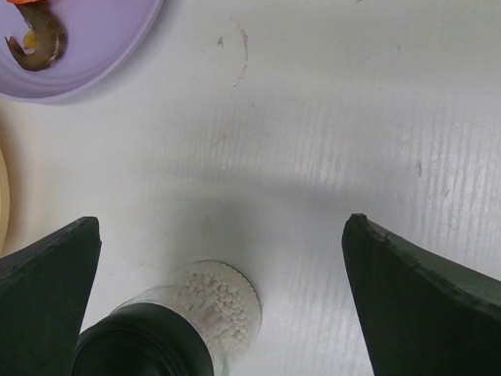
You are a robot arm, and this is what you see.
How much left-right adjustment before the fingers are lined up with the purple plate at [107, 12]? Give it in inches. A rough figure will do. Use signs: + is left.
3
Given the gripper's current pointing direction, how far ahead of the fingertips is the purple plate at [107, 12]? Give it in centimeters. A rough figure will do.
19
